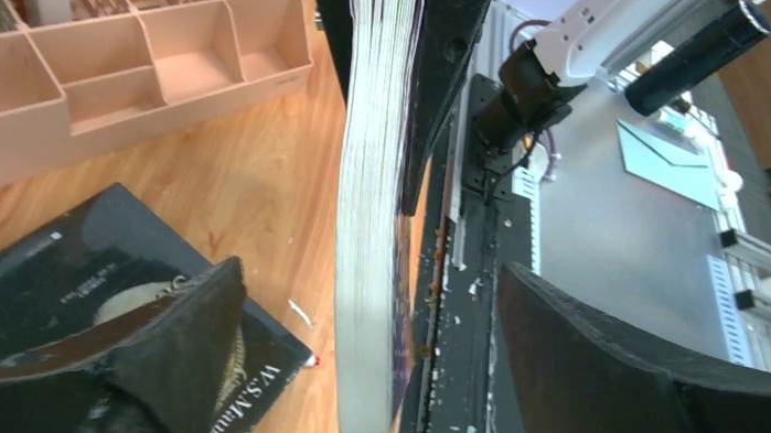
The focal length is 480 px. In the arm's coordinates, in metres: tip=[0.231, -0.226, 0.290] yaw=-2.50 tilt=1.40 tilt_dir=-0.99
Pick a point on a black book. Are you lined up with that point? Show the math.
Black book: pixel (104, 259)
Going straight down, the gripper lands at: (370, 269)
Offset right in the image ≈ -0.115 m
Offset up in the image ≈ 0.082 m
Image right, in the arm's axes = (cos(yaw), sin(yaw)) = (cos(-2.50), sin(-2.50)) = (-0.801, -0.598)
Image up, in the arm's axes = (-sin(yaw), cos(yaw)) = (0.598, -0.801)
Move = offset right × image right + offset up × image up = -0.115 × (-0.801, -0.598) + 0.082 × (0.598, -0.801) = (0.141, 0.003) m
Goal = tip + move = (0.231, -0.226) + (0.141, 0.003) = (0.372, -0.223) m
Distance to move = √(0.141² + 0.003²) = 0.141 m
Lined up (within 0.02 m)? 0.141 ≥ 0.02, so no
